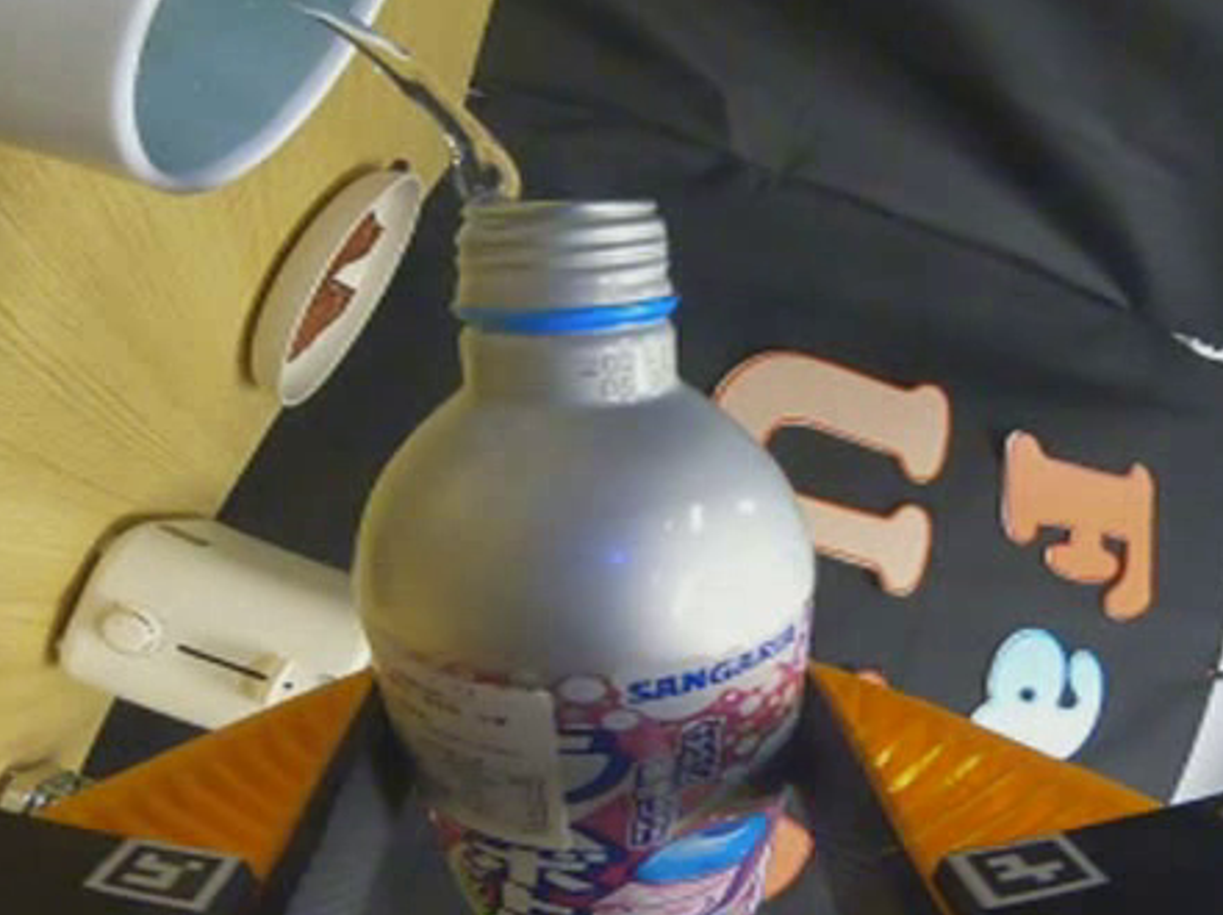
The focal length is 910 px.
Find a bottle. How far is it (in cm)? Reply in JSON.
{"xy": [580, 550], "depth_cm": 10.3}
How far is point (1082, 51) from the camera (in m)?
0.732
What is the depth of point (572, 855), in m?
0.113
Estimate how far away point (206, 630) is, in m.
0.427
